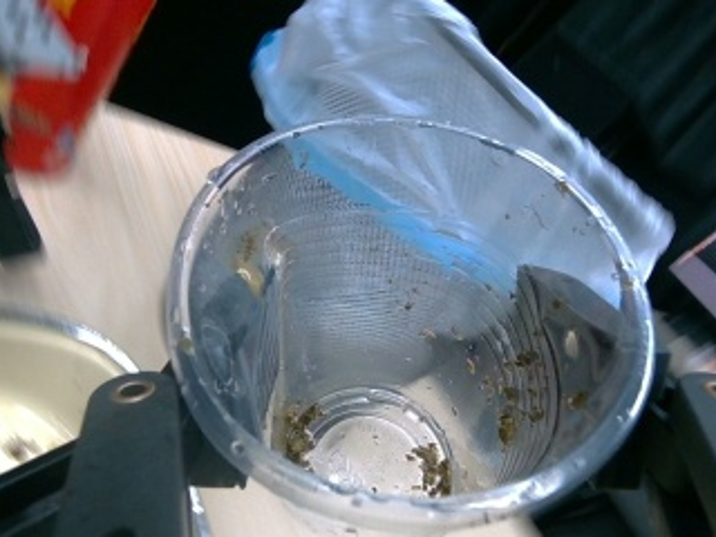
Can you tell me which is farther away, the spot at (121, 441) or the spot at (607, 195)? The spot at (607, 195).
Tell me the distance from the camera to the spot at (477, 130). 8.0 in.
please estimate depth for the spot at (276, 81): 10.1 in.
